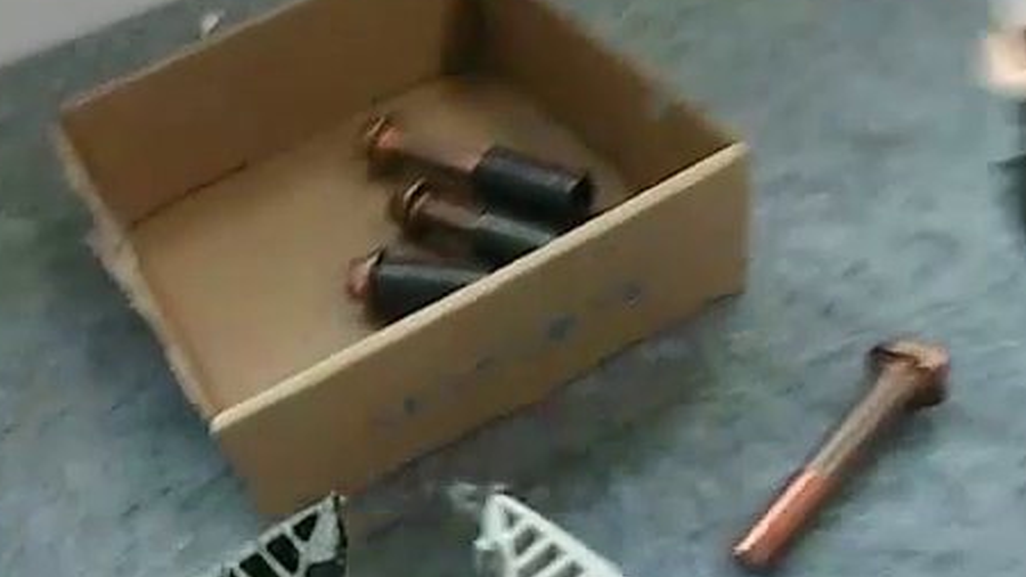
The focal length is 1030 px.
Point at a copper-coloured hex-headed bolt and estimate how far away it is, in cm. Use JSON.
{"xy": [908, 368], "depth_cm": 24.9}
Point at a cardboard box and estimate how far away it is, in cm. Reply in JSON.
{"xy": [217, 172], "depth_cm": 36.2}
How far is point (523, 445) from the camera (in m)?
0.274
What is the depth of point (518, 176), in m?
0.313
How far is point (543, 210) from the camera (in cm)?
31.0
